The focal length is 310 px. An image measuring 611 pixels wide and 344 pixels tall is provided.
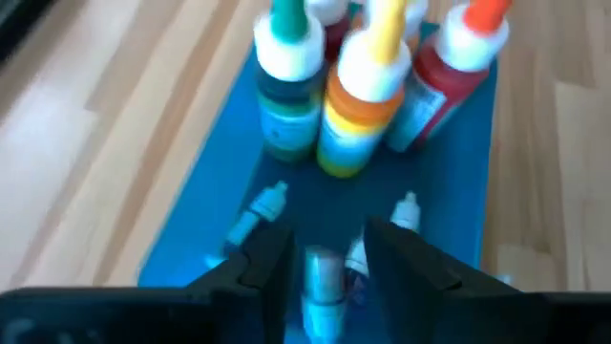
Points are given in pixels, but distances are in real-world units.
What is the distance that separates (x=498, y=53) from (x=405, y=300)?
25.7cm

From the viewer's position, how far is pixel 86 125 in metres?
0.209

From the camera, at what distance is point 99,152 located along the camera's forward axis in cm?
20.2

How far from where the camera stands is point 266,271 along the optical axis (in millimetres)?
64

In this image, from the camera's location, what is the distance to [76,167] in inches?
7.79

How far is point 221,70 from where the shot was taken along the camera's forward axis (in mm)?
231

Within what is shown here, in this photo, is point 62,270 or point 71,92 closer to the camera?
point 62,270

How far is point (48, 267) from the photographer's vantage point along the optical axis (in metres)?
0.176

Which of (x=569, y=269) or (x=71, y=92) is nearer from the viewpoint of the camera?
(x=569, y=269)

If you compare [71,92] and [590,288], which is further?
[71,92]

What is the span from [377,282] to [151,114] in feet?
0.634

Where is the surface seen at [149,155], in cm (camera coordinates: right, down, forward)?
(-10.5, -1.3, 20.4)

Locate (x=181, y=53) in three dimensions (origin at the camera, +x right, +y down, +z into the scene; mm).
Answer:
(-96, -92, 235)

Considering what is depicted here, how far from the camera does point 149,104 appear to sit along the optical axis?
0.217 metres

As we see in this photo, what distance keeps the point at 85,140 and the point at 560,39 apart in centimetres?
38.2

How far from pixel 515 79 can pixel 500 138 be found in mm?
58

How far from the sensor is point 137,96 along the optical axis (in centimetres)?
21.9
